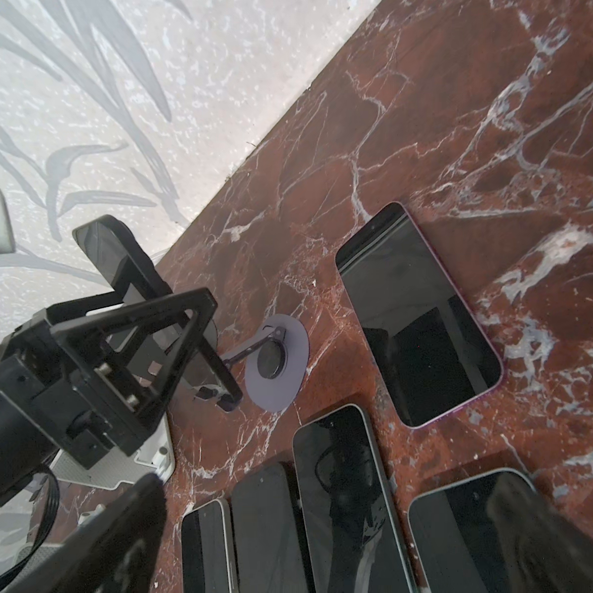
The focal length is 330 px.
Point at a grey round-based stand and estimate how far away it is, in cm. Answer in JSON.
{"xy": [275, 367], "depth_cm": 30.6}
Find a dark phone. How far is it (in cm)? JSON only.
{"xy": [269, 542], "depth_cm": 25.6}
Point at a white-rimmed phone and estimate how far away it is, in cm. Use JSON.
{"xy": [203, 536], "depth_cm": 30.5}
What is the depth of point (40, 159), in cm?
44.1
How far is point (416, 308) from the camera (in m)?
0.23
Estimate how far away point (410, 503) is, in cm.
20.5
